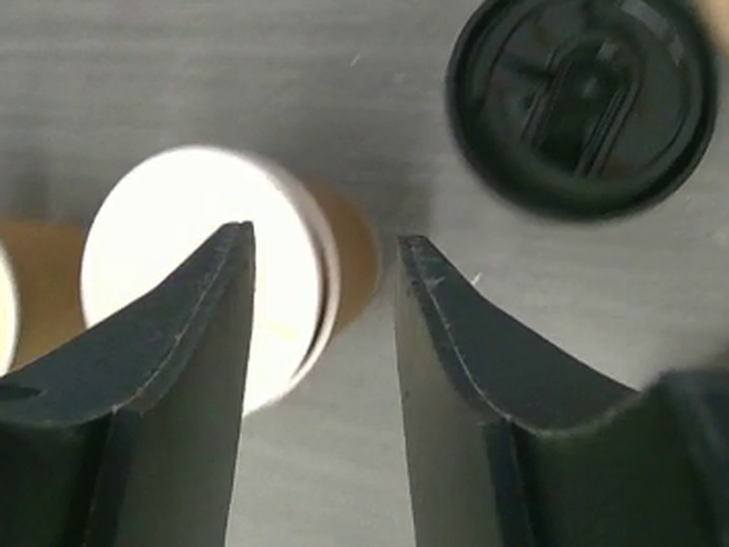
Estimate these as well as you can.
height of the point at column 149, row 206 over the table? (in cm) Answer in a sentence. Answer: The point at column 149, row 206 is 10.4 centimetres above the table.
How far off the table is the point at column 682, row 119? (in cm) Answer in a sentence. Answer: The point at column 682, row 119 is 5.9 centimetres above the table.
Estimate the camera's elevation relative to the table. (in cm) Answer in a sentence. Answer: The camera is 33.2 centimetres above the table.
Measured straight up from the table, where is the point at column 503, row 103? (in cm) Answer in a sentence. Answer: Measured up from the table, the point at column 503, row 103 is at 7.4 centimetres.
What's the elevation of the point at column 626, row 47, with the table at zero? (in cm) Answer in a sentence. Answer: Measured up from the table, the point at column 626, row 47 is at 6.2 centimetres.
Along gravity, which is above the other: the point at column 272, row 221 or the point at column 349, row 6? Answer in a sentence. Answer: The one that's higher is the point at column 272, row 221.
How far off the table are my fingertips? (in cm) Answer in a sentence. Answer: To bring its tips level with the table, the hand must descend 19.3 centimetres.
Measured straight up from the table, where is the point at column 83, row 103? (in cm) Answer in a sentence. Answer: Relative to the table, the height of the point at column 83, row 103 is 0.0 centimetres.
